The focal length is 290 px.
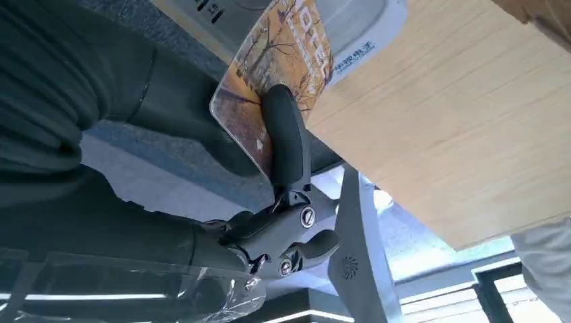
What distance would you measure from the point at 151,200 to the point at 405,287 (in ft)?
10.516

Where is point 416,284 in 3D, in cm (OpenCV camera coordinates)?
(158.4, 146.7, 351.1)

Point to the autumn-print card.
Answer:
[283, 68]

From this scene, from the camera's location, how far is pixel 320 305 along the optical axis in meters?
3.470

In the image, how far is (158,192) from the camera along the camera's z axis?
5.396ft

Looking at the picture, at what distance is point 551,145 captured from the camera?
0.284 m

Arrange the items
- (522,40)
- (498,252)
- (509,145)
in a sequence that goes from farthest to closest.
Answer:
(498,252) > (509,145) > (522,40)

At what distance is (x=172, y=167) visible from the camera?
1.496 meters

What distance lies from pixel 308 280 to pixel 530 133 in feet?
10.659

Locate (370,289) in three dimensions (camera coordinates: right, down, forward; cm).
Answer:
(33.1, 49.5, 114.3)

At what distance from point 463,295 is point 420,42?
4.150 metres

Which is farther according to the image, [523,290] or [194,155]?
[523,290]

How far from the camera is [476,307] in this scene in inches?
129.63

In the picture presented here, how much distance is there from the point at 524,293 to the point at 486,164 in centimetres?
394.2

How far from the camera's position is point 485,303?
3.168 m

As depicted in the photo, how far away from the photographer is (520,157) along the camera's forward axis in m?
0.296

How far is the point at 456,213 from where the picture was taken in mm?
388

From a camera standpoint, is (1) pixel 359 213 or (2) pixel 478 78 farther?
(1) pixel 359 213
